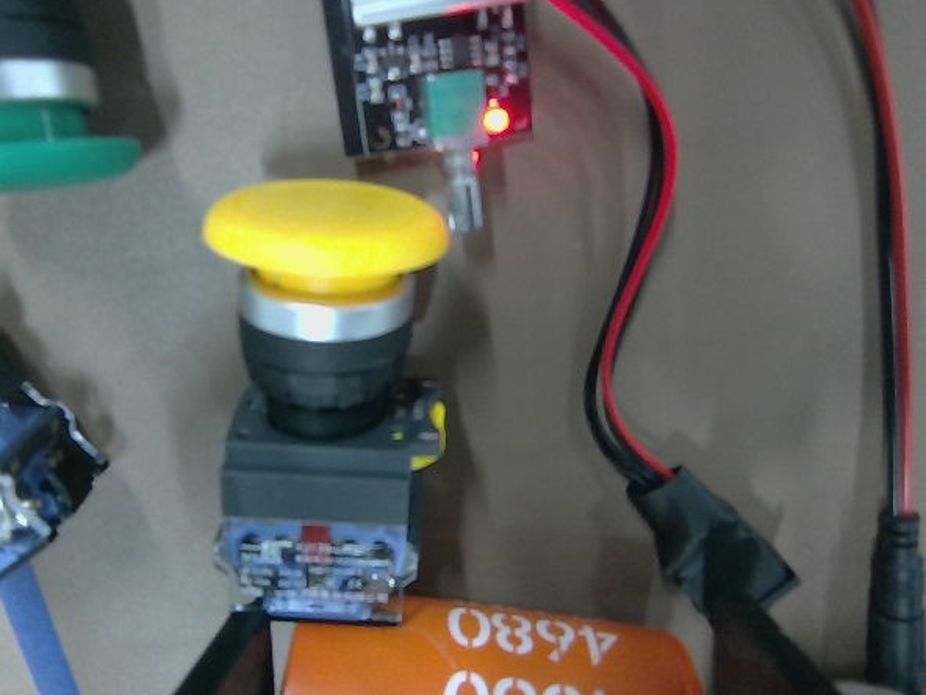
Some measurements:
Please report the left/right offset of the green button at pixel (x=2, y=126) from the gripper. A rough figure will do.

Left: 8 cm.

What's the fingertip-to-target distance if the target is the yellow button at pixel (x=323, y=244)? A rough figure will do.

10 cm.

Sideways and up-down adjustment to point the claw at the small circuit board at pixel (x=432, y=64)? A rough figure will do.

Left: 1 cm and up: 11 cm.

